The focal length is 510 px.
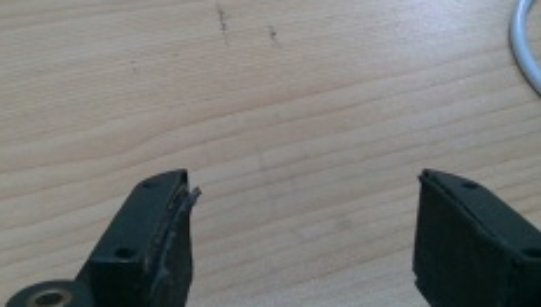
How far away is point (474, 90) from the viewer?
20.8 cm

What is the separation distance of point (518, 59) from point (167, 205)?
179mm

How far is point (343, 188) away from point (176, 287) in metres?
0.10

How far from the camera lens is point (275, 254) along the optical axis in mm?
165

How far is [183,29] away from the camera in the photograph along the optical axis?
0.24m

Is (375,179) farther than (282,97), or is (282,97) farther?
(282,97)

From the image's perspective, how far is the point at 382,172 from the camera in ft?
0.60

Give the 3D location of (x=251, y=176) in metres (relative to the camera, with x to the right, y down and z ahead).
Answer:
(-0.007, 0.009, 0.185)

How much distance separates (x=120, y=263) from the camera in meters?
0.07

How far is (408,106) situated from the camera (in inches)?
8.01

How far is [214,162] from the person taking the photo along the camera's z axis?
0.19m

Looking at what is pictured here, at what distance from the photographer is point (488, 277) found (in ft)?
0.26

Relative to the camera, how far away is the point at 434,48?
0.22 m

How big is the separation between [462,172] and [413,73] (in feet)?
0.17

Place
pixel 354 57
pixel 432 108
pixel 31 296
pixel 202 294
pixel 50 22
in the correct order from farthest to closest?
pixel 50 22
pixel 354 57
pixel 432 108
pixel 202 294
pixel 31 296

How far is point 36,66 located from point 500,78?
19.9cm

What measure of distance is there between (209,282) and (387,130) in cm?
8.9

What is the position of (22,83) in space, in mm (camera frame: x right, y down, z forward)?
(-109, -31, 221)

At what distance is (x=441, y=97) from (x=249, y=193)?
88 millimetres

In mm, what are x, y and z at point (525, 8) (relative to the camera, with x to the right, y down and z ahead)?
(112, -64, 231)

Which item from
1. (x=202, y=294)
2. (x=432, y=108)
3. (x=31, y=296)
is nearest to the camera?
(x=31, y=296)

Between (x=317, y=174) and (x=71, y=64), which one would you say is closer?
(x=317, y=174)

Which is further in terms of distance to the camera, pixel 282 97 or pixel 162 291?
pixel 282 97
